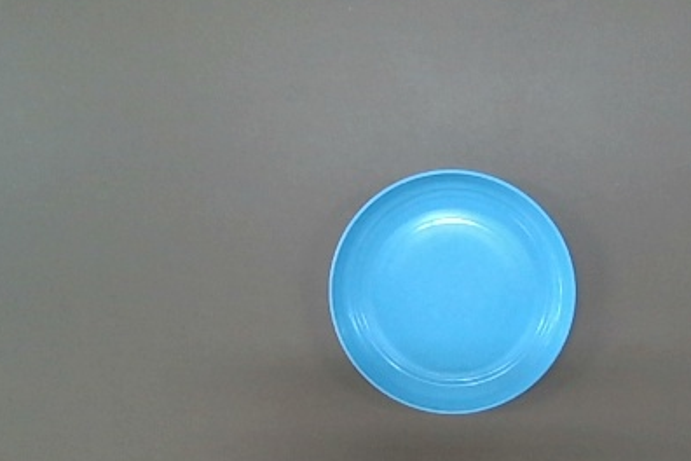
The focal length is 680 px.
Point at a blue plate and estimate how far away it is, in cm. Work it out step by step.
Position in the image: (454, 276)
Opposite edges: (330, 291), (574, 291)
Size in pixels = 574 - 330 = 244 px
Physical size: about 19.6 cm
Depth = focal length * physical size / size in pixels = 680 * 19.6 / 244 = 54.6 cm
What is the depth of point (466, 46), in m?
0.544
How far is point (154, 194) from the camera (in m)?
0.567
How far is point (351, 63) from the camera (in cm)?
54.9
